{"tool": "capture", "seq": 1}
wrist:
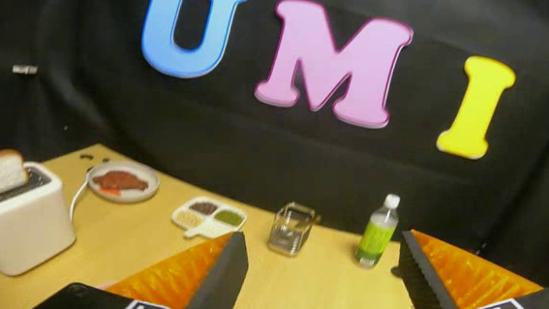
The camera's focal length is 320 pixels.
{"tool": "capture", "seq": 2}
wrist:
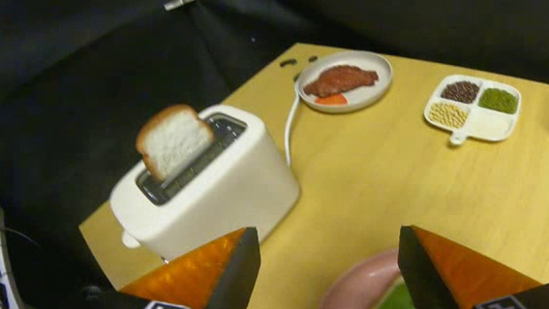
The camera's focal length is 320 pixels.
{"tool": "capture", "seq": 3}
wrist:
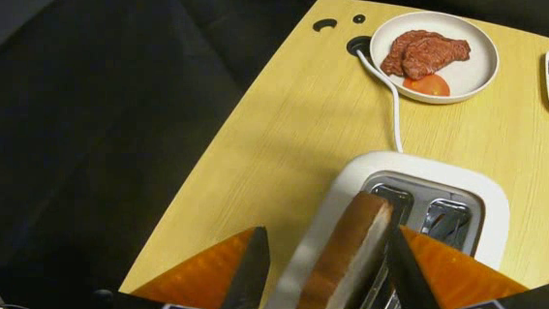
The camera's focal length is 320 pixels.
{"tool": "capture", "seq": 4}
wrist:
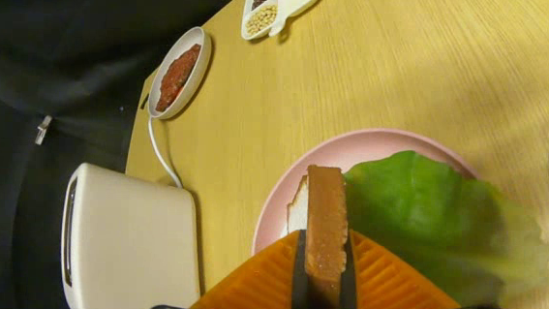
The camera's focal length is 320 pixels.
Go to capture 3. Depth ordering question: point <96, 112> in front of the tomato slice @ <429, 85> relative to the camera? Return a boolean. false
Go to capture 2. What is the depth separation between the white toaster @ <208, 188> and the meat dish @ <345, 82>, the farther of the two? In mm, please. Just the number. 299
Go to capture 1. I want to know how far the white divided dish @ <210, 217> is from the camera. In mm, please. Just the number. 761
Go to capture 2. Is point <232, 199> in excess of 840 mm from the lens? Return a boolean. false
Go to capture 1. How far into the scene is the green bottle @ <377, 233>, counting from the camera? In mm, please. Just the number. 631
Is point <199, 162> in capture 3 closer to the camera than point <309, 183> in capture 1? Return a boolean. true
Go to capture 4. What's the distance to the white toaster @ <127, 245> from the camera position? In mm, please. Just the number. 295
